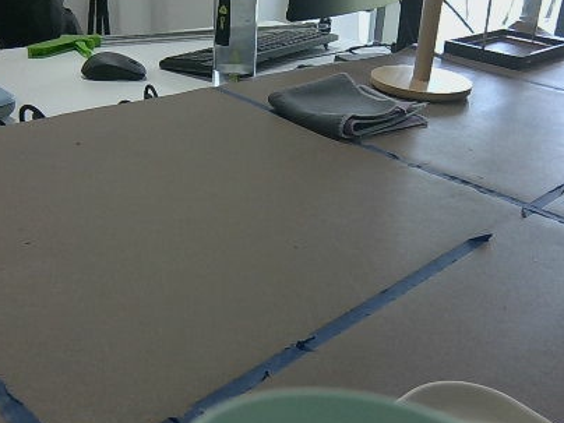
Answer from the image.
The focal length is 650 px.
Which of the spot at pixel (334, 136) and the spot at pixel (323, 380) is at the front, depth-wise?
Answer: the spot at pixel (323, 380)
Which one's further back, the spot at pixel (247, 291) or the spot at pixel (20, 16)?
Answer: the spot at pixel (20, 16)
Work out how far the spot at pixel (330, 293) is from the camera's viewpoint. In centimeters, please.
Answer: about 38.2cm
